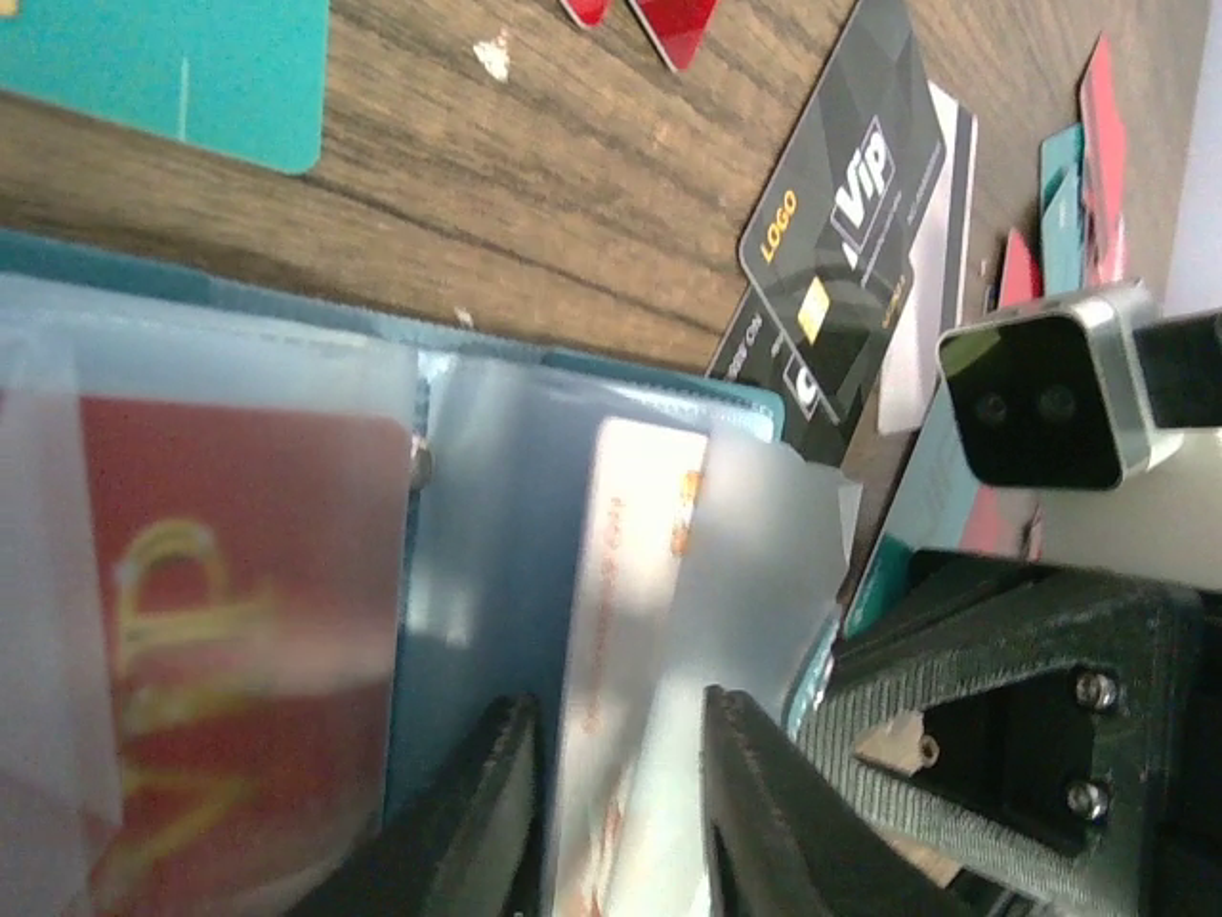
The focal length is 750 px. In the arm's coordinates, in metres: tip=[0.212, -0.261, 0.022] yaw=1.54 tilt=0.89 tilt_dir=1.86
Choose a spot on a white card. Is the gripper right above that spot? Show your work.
White card: at (636, 553)
Spot straight below the gripper: (623, 737)
Offset right in the image: about -0.001 m
Offset up in the image: about 0.025 m
Image right, in the arm's axes = (cos(yaw), sin(yaw)) = (cos(1.54), sin(1.54)) = (0.031, 1.000)
Image up, in the arm's axes = (-sin(yaw), cos(yaw)) = (-1.000, 0.031)
Move = offset right * image right + offset up * image up = -0.001 * (0.031, 1.000) + 0.025 * (-1.000, 0.031) = (-0.025, 0.000) m
Goal = tip + move = (0.212, -0.261) + (-0.025, 0.000) = (0.187, -0.261) m
Length of the move = sqrt((-0.025)^2 + 0.000^2) = 0.025 m
Lined up (within 0.02 m)? 0.025 >= 0.02, so no
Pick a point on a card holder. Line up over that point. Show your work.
Card holder: at (482, 574)
Spot straight below the gripper: (623, 737)
Offset right in the image: about -0.015 m
Offset up in the image: about 0.024 m
Image right, in the arm's axes = (cos(yaw), sin(yaw)) = (cos(1.54), sin(1.54)) = (0.031, 1.000)
Image up, in the arm's axes = (-sin(yaw), cos(yaw)) = (-1.000, 0.031)
Move = offset right * image right + offset up * image up = -0.015 * (0.031, 1.000) + 0.024 * (-1.000, 0.031) = (-0.024, -0.014) m
Goal = tip + move = (0.212, -0.261) + (-0.024, -0.014) = (0.188, -0.275) m
Length of the move = sqrt((-0.024)^2 + (-0.014)^2) = 0.028 m
Lined up to begin with (within 0.02 m)? 0.028 >= 0.02, so no
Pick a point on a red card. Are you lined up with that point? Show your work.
Red card: at (209, 610)
Spot straight below the gripper: (623, 737)
Offset right in the image: about -0.044 m
Offset up in the image: about 0.029 m
Image right, in the arm's axes = (cos(yaw), sin(yaw)) = (cos(1.54), sin(1.54)) = (0.031, 1.000)
Image up, in the arm's axes = (-sin(yaw), cos(yaw)) = (-1.000, 0.031)
Move = offset right * image right + offset up * image up = -0.044 * (0.031, 1.000) + 0.029 * (-1.000, 0.031) = (-0.030, -0.043) m
Goal = tip + move = (0.212, -0.261) + (-0.030, -0.043) = (0.182, -0.304) m
Length of the move = sqrt((-0.030)^2 + (-0.043)^2) = 0.052 m
Lined up (within 0.02 m)? 0.052 >= 0.02, so no
